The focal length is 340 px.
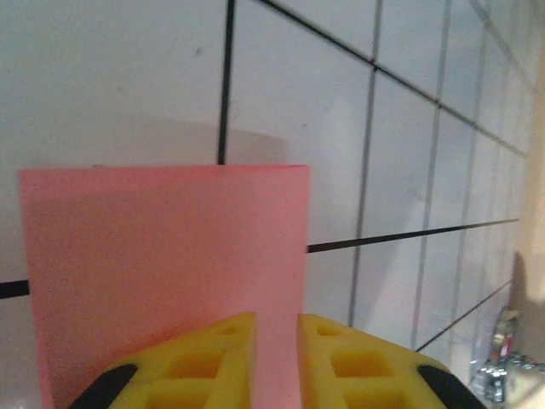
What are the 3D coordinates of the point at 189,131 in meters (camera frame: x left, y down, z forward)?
(0.027, -0.025, 0.112)

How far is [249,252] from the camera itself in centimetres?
13.1

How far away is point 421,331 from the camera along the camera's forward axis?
282 mm

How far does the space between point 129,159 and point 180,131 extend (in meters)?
0.02

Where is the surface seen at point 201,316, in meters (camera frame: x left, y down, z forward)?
(0.024, 0.039, 0.118)

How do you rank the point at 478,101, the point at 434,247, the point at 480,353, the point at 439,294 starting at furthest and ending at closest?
the point at 480,353 → the point at 478,101 → the point at 439,294 → the point at 434,247

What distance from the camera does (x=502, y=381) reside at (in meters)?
0.50

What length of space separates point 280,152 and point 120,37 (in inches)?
2.83

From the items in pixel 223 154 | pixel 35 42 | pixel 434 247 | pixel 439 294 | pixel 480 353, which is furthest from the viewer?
pixel 480 353

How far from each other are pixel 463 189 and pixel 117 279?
1.070 feet

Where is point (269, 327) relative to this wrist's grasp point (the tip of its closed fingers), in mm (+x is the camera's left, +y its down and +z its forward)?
(2, 18, 52)

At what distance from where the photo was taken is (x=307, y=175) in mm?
155

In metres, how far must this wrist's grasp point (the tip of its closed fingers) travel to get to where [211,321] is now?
0.04

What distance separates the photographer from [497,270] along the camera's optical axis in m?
0.47

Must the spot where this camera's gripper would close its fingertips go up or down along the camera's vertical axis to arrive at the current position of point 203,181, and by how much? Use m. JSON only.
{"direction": "up", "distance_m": 0.043}

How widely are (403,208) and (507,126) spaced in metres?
0.31

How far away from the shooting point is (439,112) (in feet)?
0.86

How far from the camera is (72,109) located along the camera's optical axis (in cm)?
8.7

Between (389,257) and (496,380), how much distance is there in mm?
433

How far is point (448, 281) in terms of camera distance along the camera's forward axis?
12.53 inches

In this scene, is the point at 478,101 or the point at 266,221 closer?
the point at 266,221

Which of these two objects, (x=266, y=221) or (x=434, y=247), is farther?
(x=434, y=247)

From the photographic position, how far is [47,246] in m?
0.08

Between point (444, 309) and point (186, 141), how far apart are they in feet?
1.02

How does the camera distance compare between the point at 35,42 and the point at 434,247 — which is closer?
the point at 35,42

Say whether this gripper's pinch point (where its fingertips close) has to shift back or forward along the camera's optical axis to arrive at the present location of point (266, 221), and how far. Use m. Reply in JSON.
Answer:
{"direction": "forward", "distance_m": 0.043}

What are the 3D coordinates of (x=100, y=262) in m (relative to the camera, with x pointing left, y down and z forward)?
(0.047, 0.015, 0.092)
